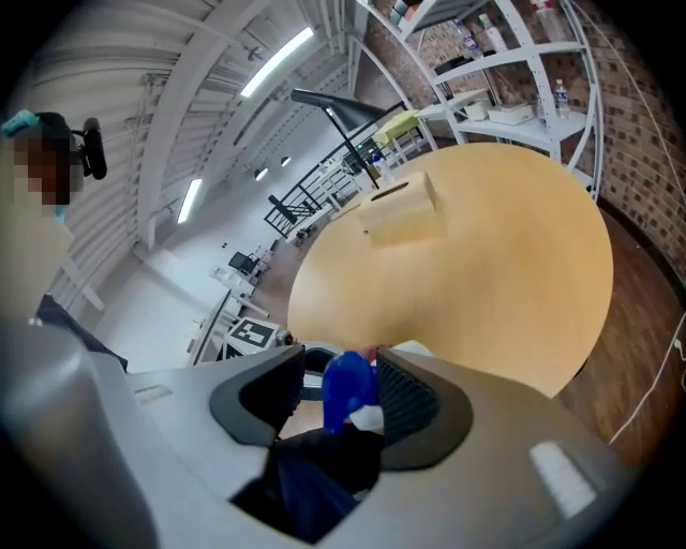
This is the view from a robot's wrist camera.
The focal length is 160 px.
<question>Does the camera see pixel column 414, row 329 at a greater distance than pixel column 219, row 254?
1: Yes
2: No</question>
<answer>2: No</answer>
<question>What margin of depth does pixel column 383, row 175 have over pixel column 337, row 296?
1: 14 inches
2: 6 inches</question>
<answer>2: 6 inches</answer>
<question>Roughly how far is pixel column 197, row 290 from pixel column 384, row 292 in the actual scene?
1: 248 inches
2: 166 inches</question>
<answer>2: 166 inches</answer>
